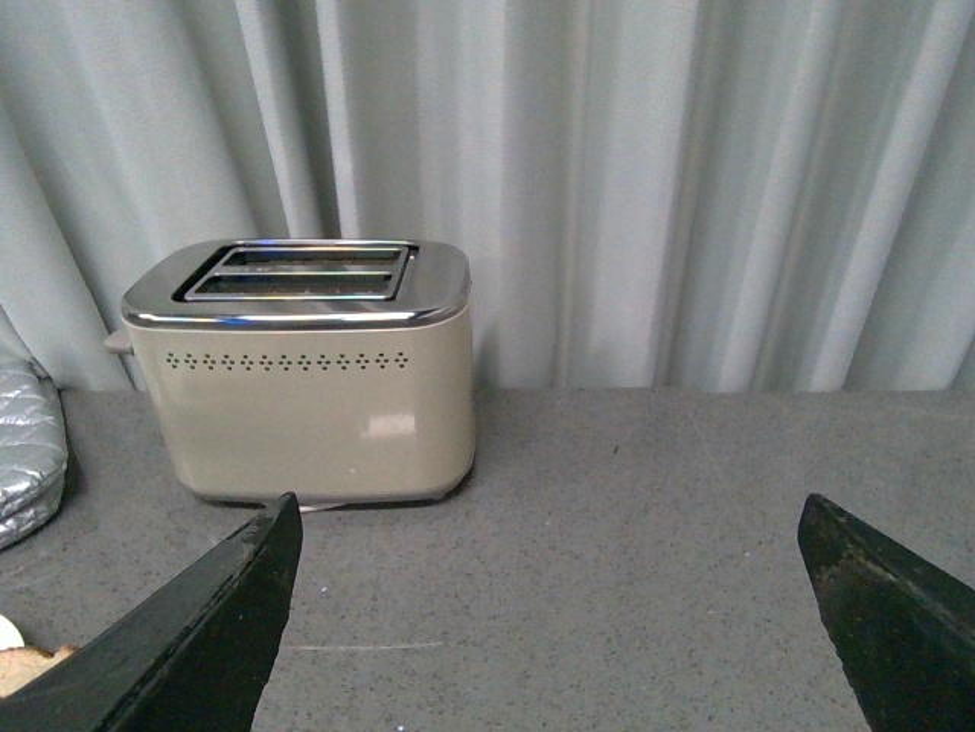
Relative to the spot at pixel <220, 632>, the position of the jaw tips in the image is higher.
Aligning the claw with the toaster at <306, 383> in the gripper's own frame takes 138mm left and 152mm down.
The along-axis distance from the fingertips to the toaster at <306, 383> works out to 293mm.
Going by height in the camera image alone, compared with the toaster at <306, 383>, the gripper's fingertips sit lower.
